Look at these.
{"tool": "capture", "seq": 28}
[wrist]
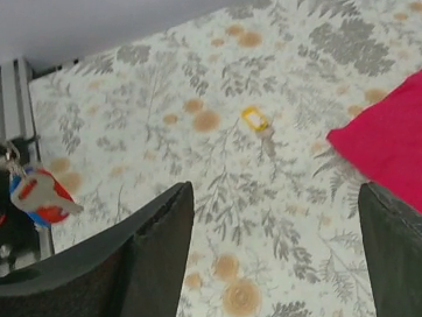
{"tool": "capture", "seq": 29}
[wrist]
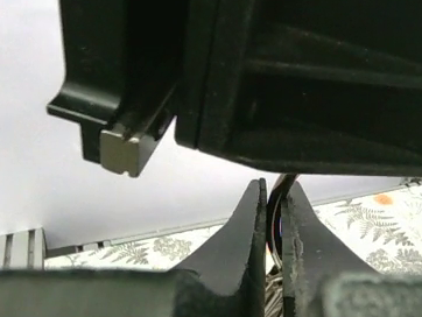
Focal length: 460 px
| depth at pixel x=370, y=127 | 9.4 centimeters |
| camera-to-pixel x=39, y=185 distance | 72.4 centimeters |
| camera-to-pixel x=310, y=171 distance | 9.5 centimeters |
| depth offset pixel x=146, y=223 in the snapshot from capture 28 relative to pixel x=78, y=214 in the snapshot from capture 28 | -49.7 centimeters |
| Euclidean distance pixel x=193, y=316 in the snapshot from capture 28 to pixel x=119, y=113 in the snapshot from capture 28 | 33.7 centimeters |
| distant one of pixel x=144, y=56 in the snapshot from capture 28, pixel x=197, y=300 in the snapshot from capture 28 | Pixel x=144, y=56 in the snapshot from capture 28 |
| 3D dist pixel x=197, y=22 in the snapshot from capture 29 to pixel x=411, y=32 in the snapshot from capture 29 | 3.9 centimeters |
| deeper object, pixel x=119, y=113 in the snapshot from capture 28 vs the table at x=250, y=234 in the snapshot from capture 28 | Pixel x=119, y=113 in the snapshot from capture 28 |
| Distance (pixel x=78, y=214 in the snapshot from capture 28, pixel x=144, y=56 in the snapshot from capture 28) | 29.9 centimeters |
